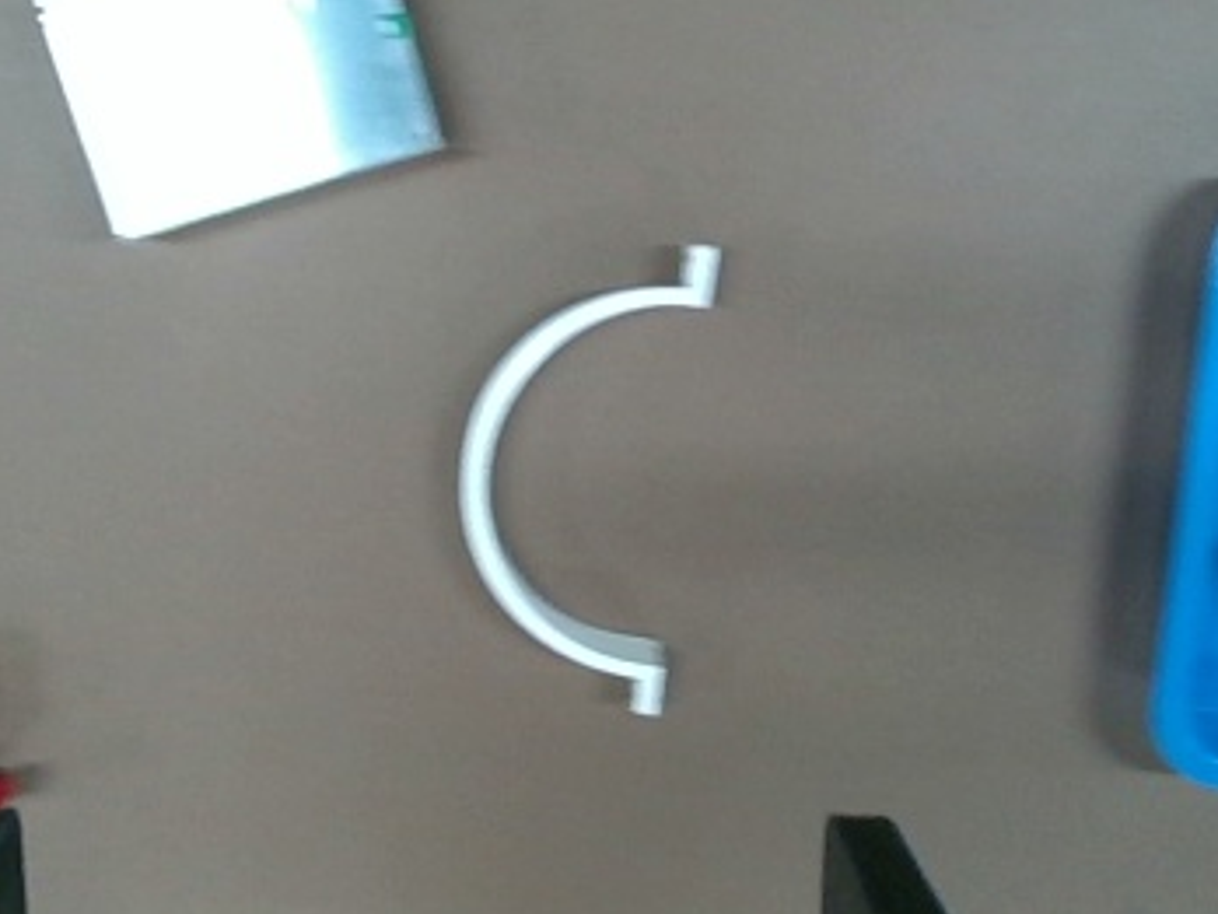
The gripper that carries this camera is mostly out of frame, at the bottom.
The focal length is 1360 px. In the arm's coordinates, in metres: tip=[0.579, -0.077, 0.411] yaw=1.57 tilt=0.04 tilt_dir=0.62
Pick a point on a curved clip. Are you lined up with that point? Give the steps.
Curved clip: pixel (481, 474)
Spot straight below the gripper: (463, 406)
Gap right in the image ≈ 0.007 m
Gap up in the image ≈ -0.027 m
Image right, in the arm's axes = (cos(yaw), sin(yaw)) = (cos(1.57), sin(1.57)) = (0.001, 1.000)
Image up, in the arm's axes = (-sin(yaw), cos(yaw)) = (-1.000, 0.001)
Move = gap right × image right + gap up × image up = 0.007 × (0.001, 1.000) + (-0.027) × (-1.000, 0.001) = (0.027, 0.007) m
Goal = tip + move = (0.579, -0.077) + (0.027, 0.007) = (0.606, -0.070) m
Distance to move = √(0.027² + 0.007²) = 0.028 m
Lined up (within 0.02 m)? 0.028 ≥ 0.02, so no
